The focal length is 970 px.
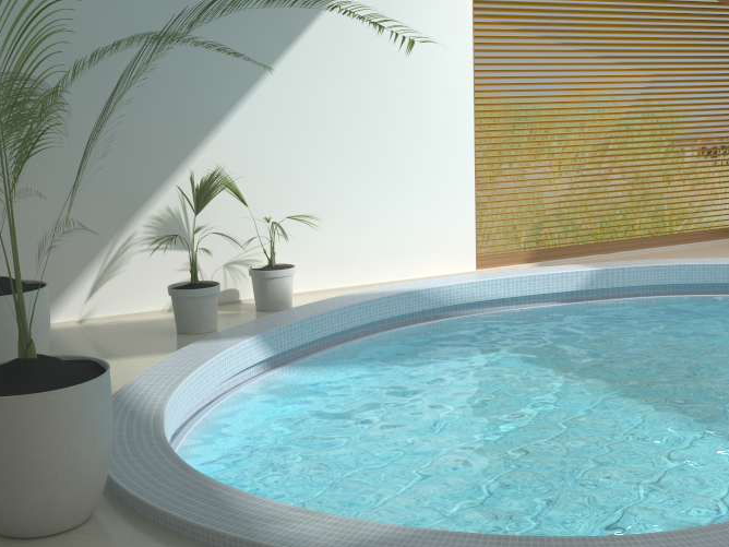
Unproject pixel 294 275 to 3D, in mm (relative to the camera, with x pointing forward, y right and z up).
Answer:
(9164, -662, -23)

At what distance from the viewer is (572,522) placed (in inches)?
177

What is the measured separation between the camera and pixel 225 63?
28.2 ft

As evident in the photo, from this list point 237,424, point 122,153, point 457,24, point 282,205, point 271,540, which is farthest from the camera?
point 457,24

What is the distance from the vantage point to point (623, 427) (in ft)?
19.1

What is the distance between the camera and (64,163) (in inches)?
319

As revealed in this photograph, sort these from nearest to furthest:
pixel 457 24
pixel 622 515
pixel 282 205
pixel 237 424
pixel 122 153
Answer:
1. pixel 622 515
2. pixel 237 424
3. pixel 122 153
4. pixel 282 205
5. pixel 457 24

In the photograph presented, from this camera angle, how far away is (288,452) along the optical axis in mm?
5625

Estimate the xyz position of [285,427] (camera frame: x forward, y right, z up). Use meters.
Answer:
(6.09, -0.50, -0.97)

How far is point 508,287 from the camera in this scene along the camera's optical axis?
30.6 feet

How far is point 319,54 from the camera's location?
9.00m

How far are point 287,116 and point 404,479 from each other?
15.3ft

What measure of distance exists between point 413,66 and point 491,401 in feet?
13.6

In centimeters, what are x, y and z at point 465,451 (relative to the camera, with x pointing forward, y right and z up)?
(552, 58, -102)

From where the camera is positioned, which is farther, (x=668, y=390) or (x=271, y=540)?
(x=668, y=390)

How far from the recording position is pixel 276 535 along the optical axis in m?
3.71

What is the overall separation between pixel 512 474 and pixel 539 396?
1.46 m

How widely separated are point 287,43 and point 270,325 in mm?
2817

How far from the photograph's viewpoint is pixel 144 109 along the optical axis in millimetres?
8339

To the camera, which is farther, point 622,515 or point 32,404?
point 622,515

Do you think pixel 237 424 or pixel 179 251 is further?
pixel 179 251

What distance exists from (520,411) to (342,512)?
1892 millimetres

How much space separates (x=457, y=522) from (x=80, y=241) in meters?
4.86
